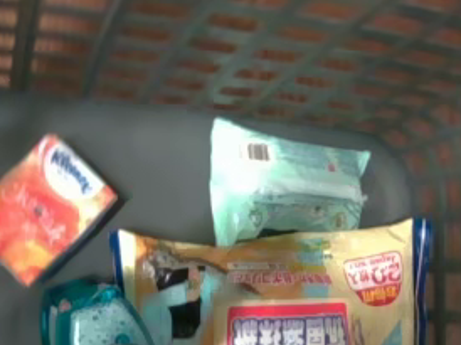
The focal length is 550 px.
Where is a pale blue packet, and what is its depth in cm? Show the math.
Location: (285, 185)
Endpoints: (210, 181), (358, 186)
Span in the image = sqrt((358 - 210)^2 + (186 - 181)^2) = 148 px
Actual span ≈ 10.3 cm
Distance from the camera = focal length * actual span / span in the image = 550 * 10.3 / 148 = 38.3 cm
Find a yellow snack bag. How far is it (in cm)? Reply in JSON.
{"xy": [285, 315], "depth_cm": 33.6}
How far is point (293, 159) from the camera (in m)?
0.357
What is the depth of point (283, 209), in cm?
35.4
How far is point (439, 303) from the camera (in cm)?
37.3
